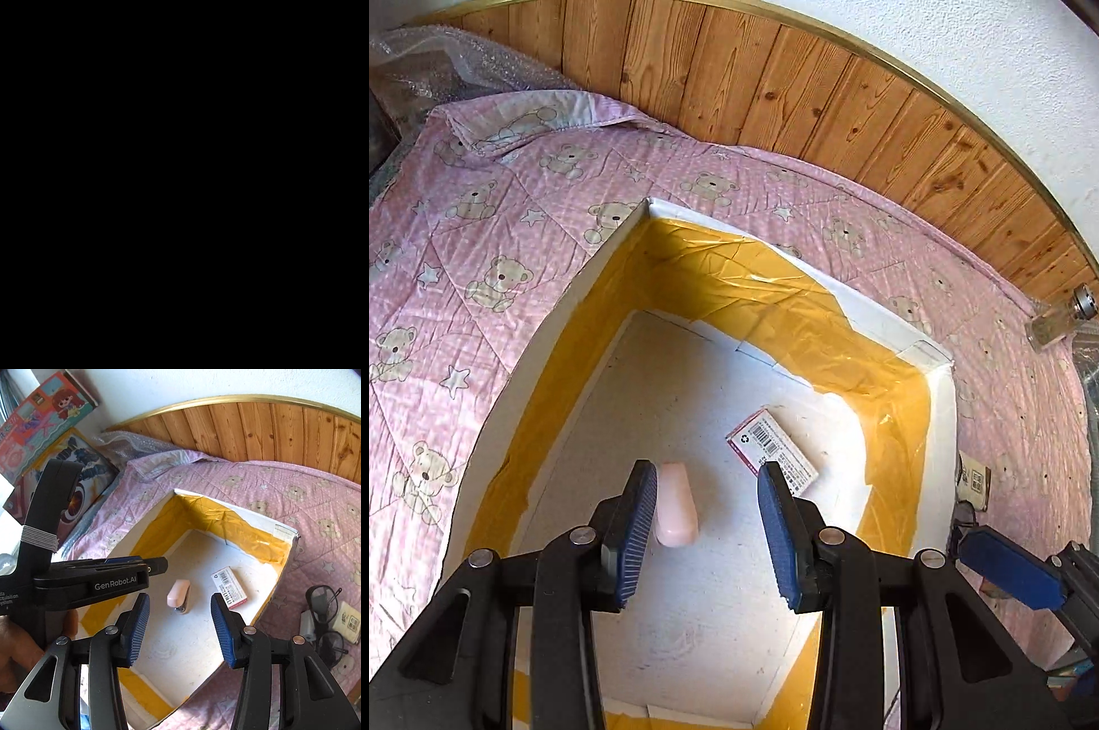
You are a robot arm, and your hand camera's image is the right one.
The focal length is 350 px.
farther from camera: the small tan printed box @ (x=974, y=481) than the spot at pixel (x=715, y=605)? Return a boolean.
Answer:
True
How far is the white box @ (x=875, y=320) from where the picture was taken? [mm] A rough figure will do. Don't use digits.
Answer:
Two hundred six millimetres
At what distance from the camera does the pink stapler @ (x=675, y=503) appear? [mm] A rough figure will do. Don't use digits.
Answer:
One hundred ninety-seven millimetres
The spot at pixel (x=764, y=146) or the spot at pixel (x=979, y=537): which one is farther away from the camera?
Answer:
The spot at pixel (x=764, y=146)
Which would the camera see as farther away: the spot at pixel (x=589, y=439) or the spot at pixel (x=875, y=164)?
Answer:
The spot at pixel (x=875, y=164)
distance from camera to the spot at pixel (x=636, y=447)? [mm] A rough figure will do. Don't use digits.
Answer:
Two hundred thirty-eight millimetres
